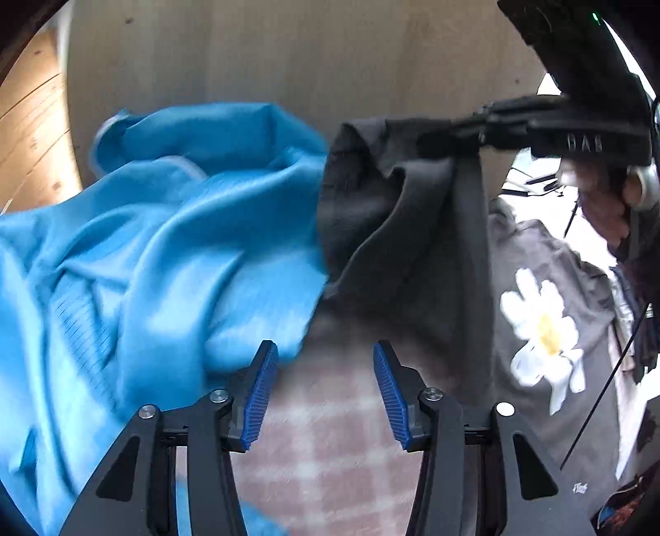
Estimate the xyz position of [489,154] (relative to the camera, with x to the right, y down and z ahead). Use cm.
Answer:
(19.2, -14.3, 22.7)

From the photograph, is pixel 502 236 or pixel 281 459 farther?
pixel 502 236

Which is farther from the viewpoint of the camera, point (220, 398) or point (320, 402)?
point (320, 402)

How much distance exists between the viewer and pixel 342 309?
0.20 m

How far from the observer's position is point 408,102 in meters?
0.18

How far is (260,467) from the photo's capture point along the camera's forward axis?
0.420 ft

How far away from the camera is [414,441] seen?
60 mm

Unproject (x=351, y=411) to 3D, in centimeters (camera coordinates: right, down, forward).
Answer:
(1.8, 9.5, 16.0)

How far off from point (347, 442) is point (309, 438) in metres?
0.03

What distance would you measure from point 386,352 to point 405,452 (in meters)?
0.11

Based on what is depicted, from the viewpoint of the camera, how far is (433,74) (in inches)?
5.99

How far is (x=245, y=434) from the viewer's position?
6.3 centimetres

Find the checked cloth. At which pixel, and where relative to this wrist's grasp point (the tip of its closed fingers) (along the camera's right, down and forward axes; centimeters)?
[330, 445], offset (0.3, 8.0, 1.4)

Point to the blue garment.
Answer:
(165, 248)

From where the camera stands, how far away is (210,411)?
6.6cm

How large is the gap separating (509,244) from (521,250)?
0.099 feet

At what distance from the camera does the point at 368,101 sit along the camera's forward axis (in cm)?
17.4

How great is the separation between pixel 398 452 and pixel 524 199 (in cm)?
48.5

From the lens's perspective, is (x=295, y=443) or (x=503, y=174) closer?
(x=295, y=443)
